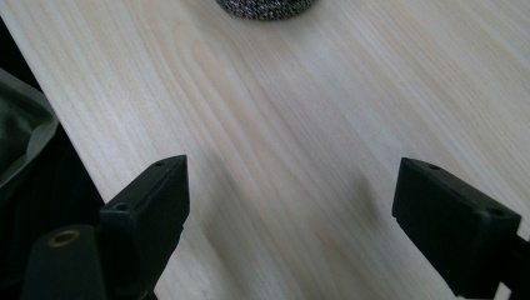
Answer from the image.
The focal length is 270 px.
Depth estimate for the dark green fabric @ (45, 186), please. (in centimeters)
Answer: 20.5 centimetres
